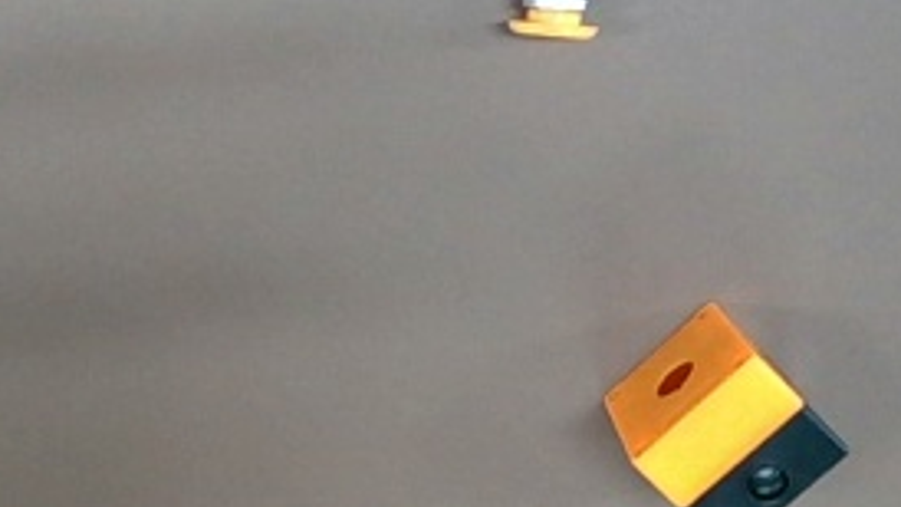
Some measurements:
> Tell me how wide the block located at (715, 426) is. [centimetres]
Somewhere near 8.9 centimetres.
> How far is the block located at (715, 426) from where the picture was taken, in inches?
I'd say 21.4 inches.
